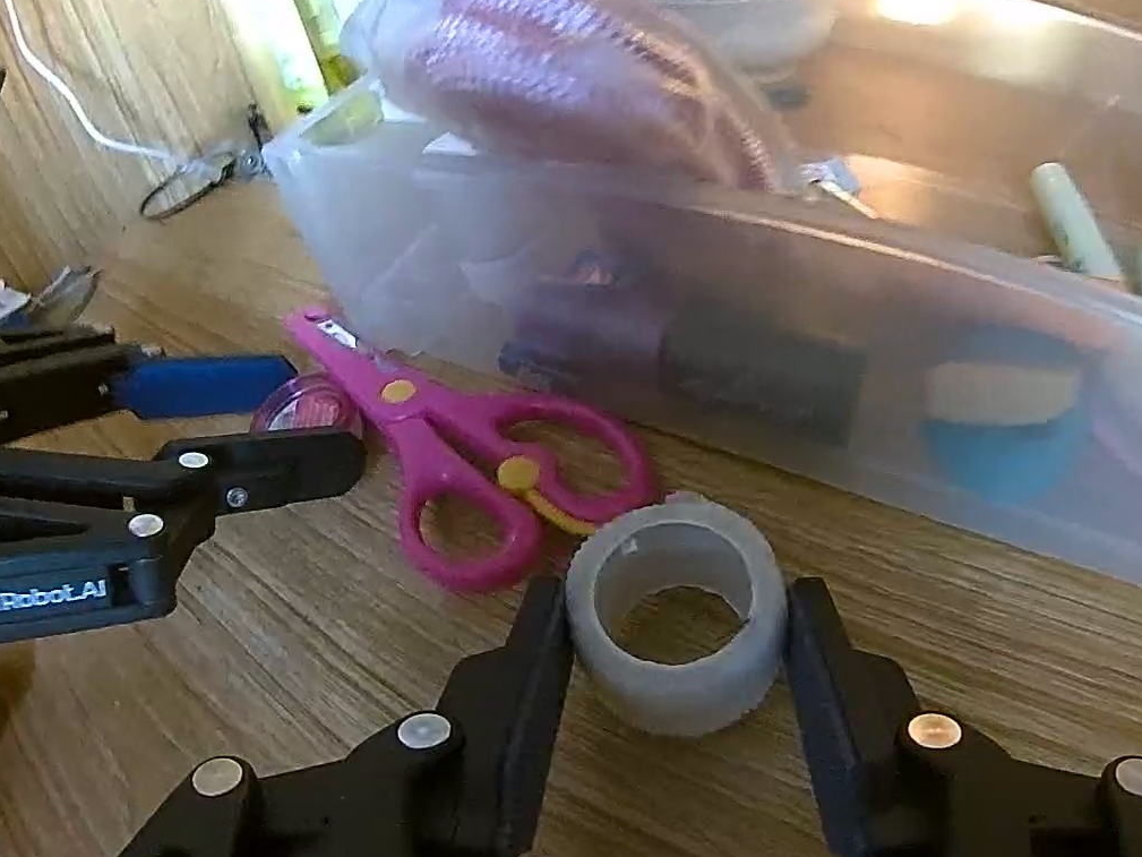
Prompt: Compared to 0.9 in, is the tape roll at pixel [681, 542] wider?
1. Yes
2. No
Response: 1

